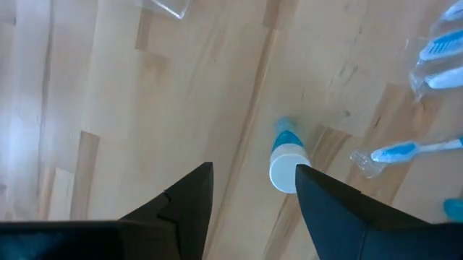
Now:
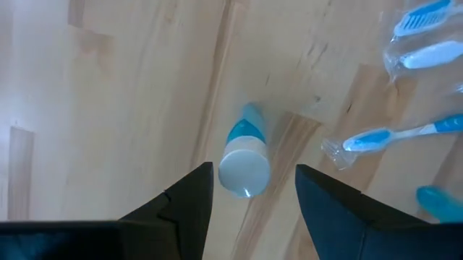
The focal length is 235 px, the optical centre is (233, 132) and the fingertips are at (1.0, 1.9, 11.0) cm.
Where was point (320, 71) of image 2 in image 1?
[350, 89]
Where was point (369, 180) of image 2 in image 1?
[396, 190]
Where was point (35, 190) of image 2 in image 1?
[95, 189]
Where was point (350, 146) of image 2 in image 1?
[378, 157]
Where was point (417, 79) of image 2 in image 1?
[442, 98]
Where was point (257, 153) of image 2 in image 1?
[303, 156]
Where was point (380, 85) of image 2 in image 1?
[406, 103]
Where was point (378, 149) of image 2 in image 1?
[405, 160]
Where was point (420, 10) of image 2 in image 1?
[444, 38]
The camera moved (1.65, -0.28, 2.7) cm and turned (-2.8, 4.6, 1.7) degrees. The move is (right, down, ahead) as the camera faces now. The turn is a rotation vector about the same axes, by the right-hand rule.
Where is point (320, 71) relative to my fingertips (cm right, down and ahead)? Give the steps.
Match in image 1: (350, 89)
Lens distortion: small
With the camera's turn undone = (350, 89) rotated by (2.8, -4.6, -1.7) degrees = (327, 76)
Disparity in x = 327 - 320 = 7 px, too small to triangulate
Estimated depth ~ 17.0 cm
Right of the camera = (x - centre x) * depth / focal length = (320 - 233) * 17.0 / 235 = 6.3 cm
Down from the camera = (y - centre y) * depth / focal length = (71 - 132) * 17.0 / 235 = -4.4 cm
Offset = (right, down, depth) - fingertips = (6.3, -4.4, 17.0) - (1.0, 1.9, 11.0) = (5.3, -6.3, 6.0) cm
Between the fingers? no
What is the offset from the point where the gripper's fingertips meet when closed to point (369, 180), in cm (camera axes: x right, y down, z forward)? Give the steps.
Match in image 1: (396, 190)
Lens distortion: small
With the camera's turn undone = (396, 190) rotated by (2.8, -4.6, -1.7) degrees = (369, 171)
Disparity in y = 171 - 180 = -9 px, too small to triangulate
Estimated depth ~ 18.6 cm
Right of the camera ~ 10.9 cm
Down from the camera ~ 3.9 cm
Offset = (right, down, depth) - fingertips = (10.9, 3.9, 18.6) - (1.0, 1.9, 11.0) = (9.9, 2.0, 7.6) cm
Between the fingers? no
